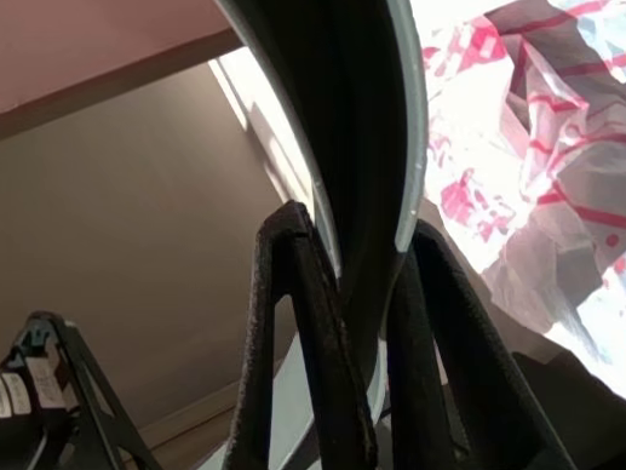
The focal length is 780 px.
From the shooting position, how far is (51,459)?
551mm

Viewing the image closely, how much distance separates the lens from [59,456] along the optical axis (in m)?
0.554

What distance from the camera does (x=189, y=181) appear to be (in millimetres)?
1403

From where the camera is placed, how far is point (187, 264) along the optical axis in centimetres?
136.2

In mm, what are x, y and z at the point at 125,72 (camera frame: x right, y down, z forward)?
(-159, -137, 652)

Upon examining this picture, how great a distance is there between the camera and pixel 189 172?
4.621 ft

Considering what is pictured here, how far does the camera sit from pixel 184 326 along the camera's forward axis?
133.3cm

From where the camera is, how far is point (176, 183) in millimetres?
1394

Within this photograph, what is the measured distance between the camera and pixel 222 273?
137.8 cm

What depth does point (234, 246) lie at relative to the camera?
139.7 cm
